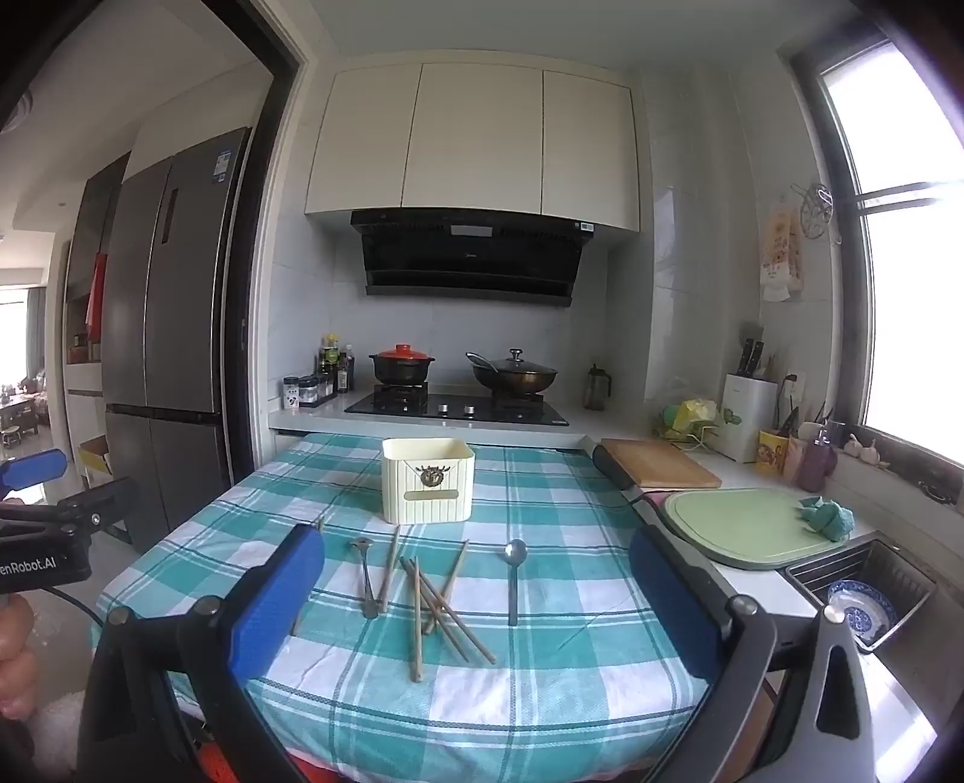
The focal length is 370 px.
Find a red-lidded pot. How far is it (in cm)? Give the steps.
Position in the image: (399, 365)
Edges: (374, 364), (429, 364)
Span in pixels = 429 − 374 = 55 px
Physical span ≈ 20.6 cm
Depth = focal length × physical span ÷ span in pixels = 370 × 20.6 ÷ 55 = 138.6 cm
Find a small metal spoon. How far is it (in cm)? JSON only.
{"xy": [517, 550], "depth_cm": 55.4}
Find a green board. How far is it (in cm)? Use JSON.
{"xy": [741, 528], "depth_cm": 48.5}
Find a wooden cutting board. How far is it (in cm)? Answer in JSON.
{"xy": [654, 463], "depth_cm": 80.1}
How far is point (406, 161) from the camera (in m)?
1.111
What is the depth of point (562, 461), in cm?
104.0
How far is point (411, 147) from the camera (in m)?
1.098
